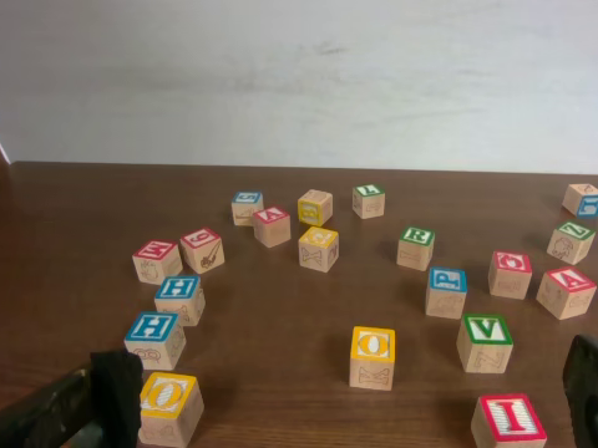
* **lateral correction for the block at (x=371, y=371):** right
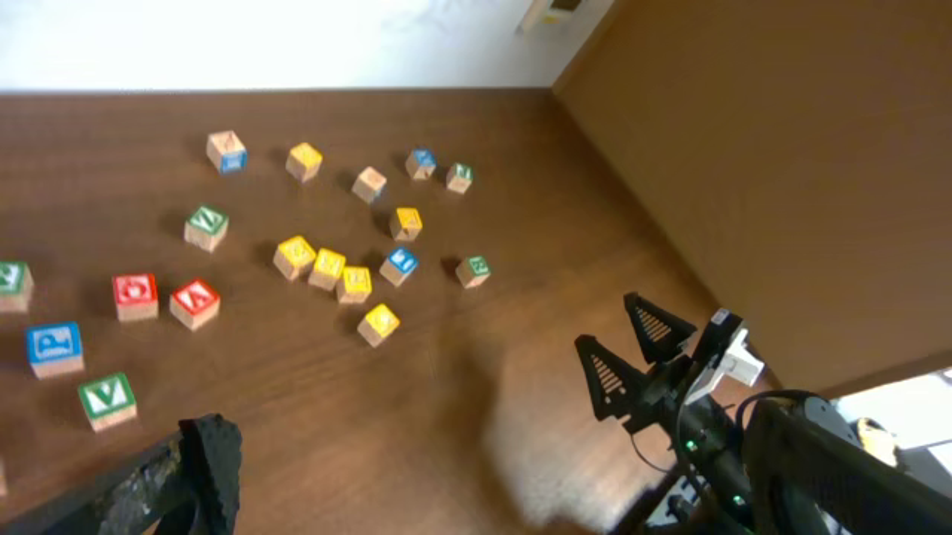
* **lateral correction for the block at (x=54, y=344):** left
